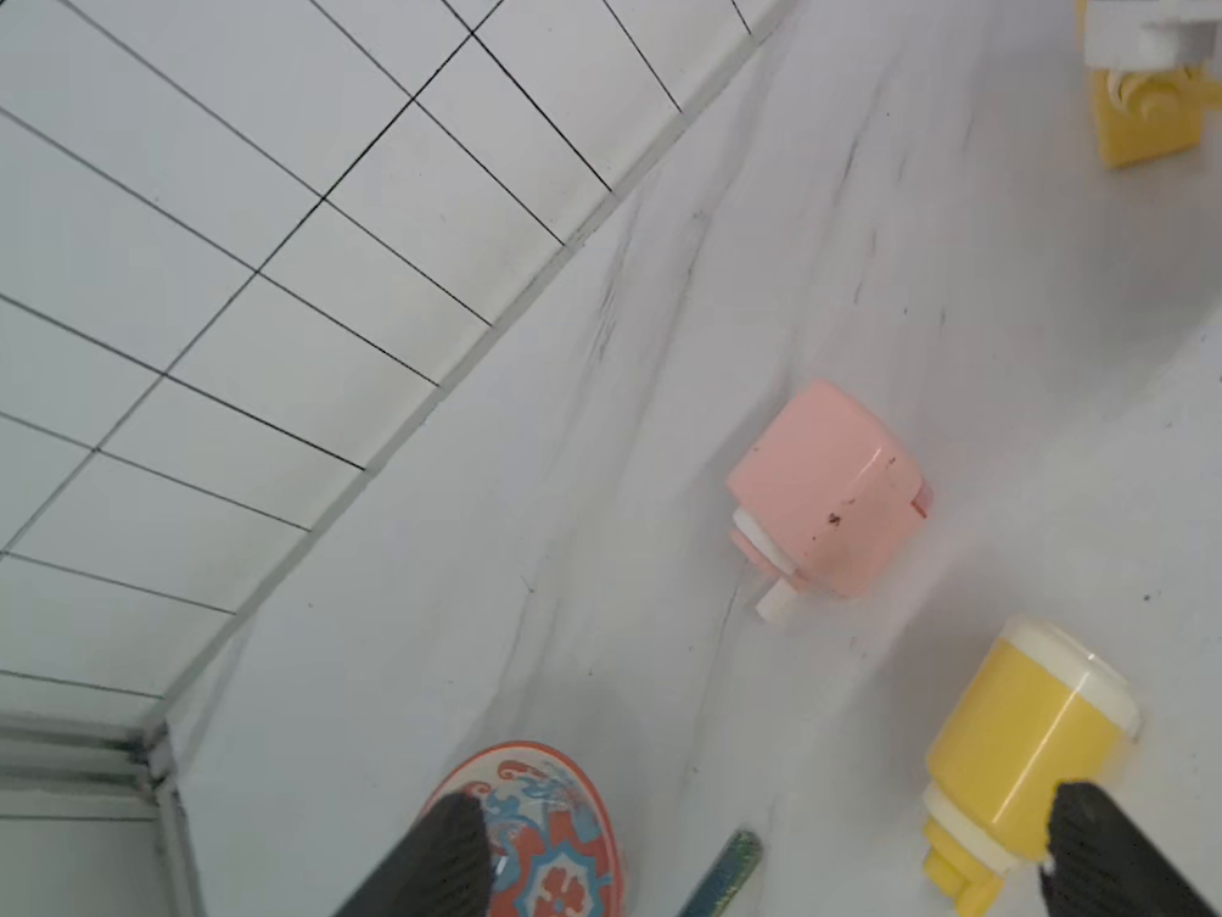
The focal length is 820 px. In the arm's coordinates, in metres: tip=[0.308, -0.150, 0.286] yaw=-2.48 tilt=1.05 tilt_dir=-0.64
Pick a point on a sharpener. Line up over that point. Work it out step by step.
Sharpener: at (1025, 756)
Spot straight below the gripper: (992, 843)
Error right in the picture ≈ 0.014 m
Error up in the picture ≈ 0.022 m
Picture right, in the arm's axes = (cos(yaw), sin(yaw)) = (cos(-2.48), sin(-2.48)) = (-0.789, -0.614)
Picture up, in the arm's axes = (-sin(yaw), cos(yaw)) = (0.614, -0.789)
Move = error right × picture right + error up × picture up = 0.014 × (-0.789, -0.614) + 0.022 × (0.614, -0.789) = (0.002, -0.026) m
New position = tip + move = (0.308, -0.150) + (0.002, -0.026) = (0.310, -0.176) m
Distance to move = √(0.002² + (-0.026)²) = 0.026 m
Already lined up (within 0.02 m)? 0.026 ≥ 0.02, so no
